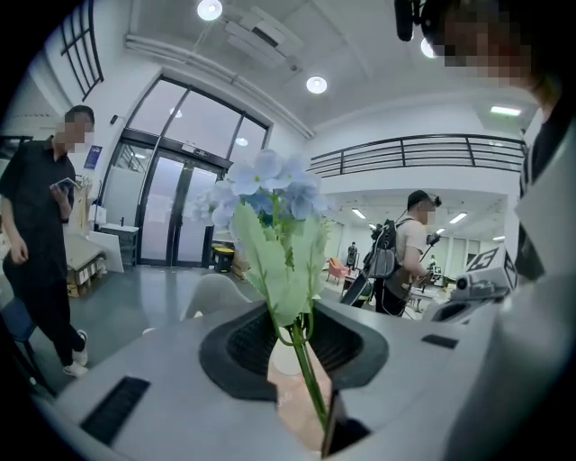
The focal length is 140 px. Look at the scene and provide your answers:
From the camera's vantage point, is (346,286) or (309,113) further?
(309,113)

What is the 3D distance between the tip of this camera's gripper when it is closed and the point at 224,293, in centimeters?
91.9

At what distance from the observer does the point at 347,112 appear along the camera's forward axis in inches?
124.14

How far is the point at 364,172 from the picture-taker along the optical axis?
274.2 centimetres

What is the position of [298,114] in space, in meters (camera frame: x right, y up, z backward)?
(0.274, 3.916, -3.709)

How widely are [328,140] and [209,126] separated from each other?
3.511 m

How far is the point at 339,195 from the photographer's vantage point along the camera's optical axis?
3.470 metres

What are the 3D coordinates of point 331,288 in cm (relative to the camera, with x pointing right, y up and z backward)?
(120.4, -165.8, -368.0)

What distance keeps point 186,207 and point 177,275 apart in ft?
4.915

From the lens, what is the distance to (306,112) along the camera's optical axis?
12.365 ft

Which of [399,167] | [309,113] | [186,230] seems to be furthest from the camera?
[309,113]

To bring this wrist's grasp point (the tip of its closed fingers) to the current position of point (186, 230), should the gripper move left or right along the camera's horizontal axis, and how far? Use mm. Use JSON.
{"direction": "left", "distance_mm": 2366}

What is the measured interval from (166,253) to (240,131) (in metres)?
3.769

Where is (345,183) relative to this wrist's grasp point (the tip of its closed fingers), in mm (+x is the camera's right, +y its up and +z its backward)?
(1327, 1230, -2952)

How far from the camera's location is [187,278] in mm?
2205

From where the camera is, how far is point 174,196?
93.95 inches

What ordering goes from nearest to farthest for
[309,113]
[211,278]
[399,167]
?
[211,278] < [399,167] < [309,113]

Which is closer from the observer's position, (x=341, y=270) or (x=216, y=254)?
(x=216, y=254)

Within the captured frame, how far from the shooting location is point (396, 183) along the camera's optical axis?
2.220 m

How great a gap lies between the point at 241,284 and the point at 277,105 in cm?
485.0

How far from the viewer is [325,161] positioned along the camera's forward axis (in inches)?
146.42

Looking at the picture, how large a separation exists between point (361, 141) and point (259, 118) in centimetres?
311.9

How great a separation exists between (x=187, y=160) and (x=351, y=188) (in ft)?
12.633

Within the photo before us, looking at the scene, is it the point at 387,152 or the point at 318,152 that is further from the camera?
the point at 318,152

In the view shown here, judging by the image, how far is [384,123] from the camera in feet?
8.334

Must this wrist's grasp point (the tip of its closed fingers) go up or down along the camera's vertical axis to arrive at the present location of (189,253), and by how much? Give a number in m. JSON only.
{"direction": "down", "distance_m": 0.462}

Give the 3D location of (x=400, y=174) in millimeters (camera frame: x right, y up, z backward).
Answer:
(2220, 1153, -2154)
